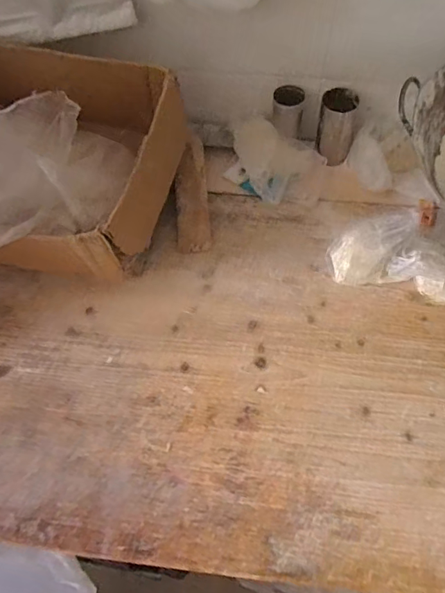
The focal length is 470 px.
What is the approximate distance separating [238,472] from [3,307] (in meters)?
0.495

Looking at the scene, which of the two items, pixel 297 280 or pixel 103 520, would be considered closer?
pixel 103 520

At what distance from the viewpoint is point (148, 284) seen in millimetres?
862

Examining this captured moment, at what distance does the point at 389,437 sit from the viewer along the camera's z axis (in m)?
0.747

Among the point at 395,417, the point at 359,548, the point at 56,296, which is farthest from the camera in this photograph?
the point at 56,296

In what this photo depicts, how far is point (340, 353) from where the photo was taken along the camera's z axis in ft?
2.639

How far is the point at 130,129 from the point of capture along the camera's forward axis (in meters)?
1.028

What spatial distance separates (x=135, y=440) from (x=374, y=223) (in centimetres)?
55.3

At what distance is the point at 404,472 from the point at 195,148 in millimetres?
704

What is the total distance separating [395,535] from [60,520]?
46.2 cm

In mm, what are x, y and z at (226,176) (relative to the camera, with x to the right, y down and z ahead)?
(10, -259, 971)

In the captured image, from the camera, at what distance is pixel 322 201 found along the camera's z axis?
95.0 centimetres

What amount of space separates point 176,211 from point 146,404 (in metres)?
0.363

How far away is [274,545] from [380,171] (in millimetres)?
673

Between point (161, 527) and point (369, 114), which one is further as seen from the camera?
point (369, 114)

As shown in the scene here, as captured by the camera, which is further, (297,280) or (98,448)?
(297,280)

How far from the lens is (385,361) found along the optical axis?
2.609 feet

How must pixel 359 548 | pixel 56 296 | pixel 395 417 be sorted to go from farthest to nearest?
pixel 56 296, pixel 395 417, pixel 359 548

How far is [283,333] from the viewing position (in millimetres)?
821

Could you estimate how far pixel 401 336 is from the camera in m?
0.812

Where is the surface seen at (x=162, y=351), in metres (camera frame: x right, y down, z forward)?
(-0.101, 0.086, 0.811)

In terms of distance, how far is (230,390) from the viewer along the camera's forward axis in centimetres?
77.9

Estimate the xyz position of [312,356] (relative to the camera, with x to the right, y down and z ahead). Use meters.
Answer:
(0.150, 0.095, 0.803)
